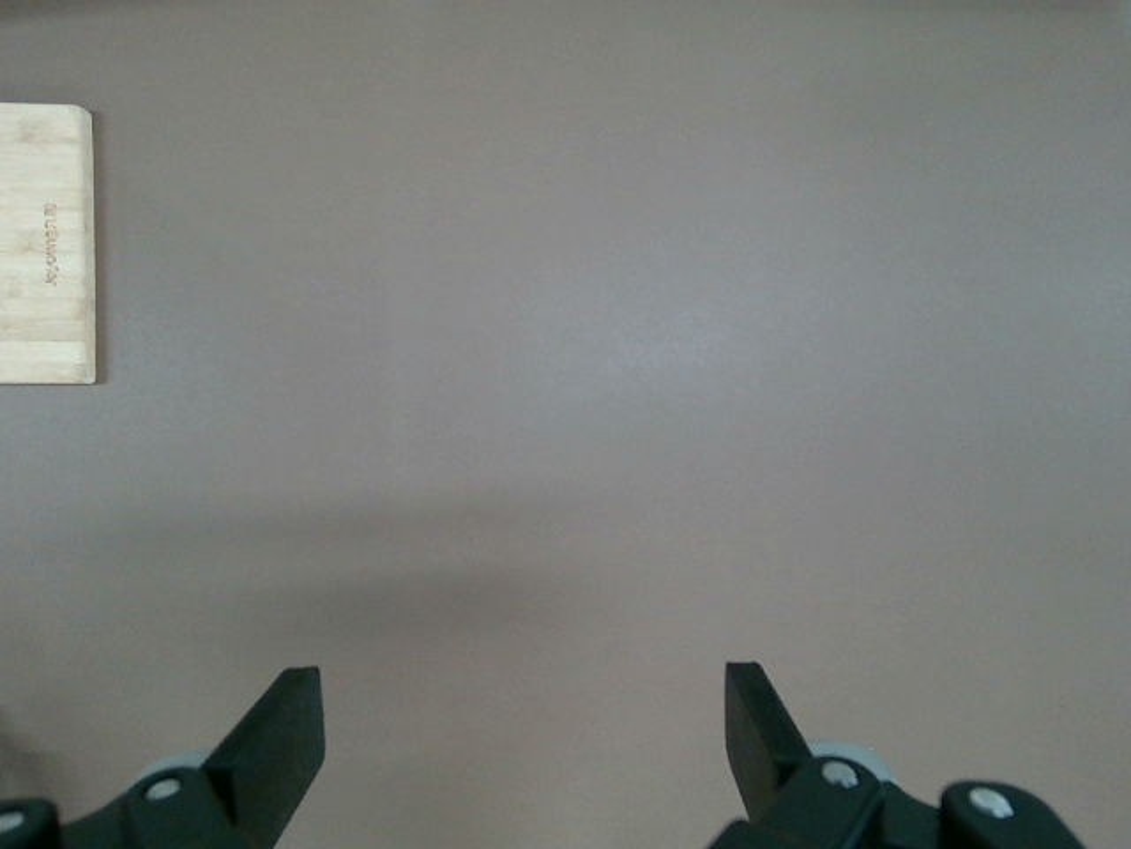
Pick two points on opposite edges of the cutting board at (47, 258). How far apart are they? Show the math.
Physical size ≈ 23.7 cm
Edges: (47, 105), (47, 382)
Apparent size = 382 − 105 = 277 px
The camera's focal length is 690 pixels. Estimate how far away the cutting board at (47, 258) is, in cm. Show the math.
Distance from the camera = focal length × physical size / apparent size = 690 × 23.7 / 277 = 59.0 cm
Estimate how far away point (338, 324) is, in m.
0.600
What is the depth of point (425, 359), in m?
0.603
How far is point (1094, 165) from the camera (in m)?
0.610
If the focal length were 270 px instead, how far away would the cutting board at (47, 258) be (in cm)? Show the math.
Distance from the camera = focal length × physical size / apparent size = 270 × 23.7 / 277 = 23.1 cm
